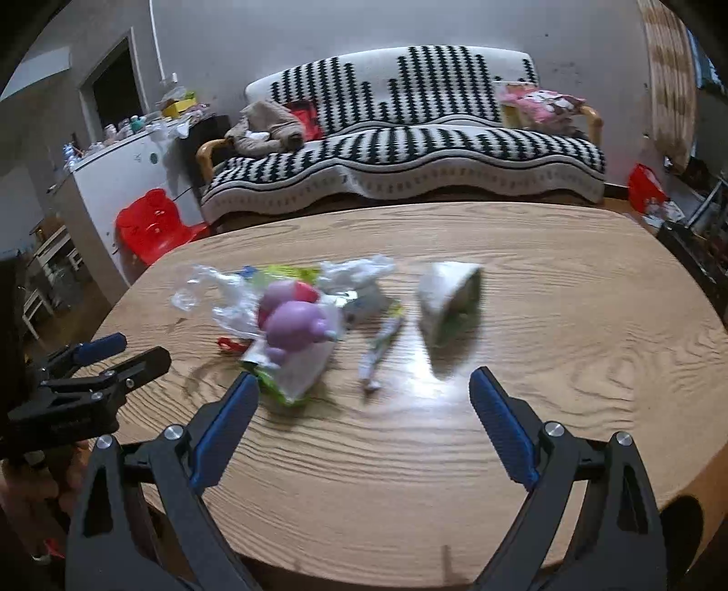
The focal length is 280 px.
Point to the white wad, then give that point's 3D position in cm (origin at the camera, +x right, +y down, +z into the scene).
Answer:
(448, 295), at (6.9, -0.2, 22.5)

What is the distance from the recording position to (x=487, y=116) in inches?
41.68

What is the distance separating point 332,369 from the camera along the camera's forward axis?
10.33 inches

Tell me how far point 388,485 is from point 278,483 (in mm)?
88

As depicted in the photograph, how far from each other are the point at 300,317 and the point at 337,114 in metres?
1.339

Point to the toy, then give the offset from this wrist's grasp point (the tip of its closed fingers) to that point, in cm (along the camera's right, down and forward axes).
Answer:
[296,322], offset (-5.4, -1.8, 8.4)

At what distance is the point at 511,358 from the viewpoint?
0.234 m

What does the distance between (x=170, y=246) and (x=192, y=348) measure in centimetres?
101.8

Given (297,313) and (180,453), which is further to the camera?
(297,313)

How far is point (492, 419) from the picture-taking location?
89 mm

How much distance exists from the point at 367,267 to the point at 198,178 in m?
1.649

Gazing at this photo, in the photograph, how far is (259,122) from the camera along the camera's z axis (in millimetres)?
1083

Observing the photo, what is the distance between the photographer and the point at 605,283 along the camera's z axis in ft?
0.896

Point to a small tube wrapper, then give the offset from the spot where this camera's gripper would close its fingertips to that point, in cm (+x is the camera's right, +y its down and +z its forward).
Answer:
(379,350), offset (1.3, 1.4, 13.9)

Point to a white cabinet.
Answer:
(122,182)

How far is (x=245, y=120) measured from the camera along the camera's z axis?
106.9cm

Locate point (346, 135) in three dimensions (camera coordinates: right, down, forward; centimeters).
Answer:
(-7.9, -71.1, 107.3)

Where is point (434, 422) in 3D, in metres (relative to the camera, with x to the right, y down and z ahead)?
(0.056, 0.100, 0.206)

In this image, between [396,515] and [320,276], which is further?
[320,276]

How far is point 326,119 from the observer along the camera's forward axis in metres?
1.188
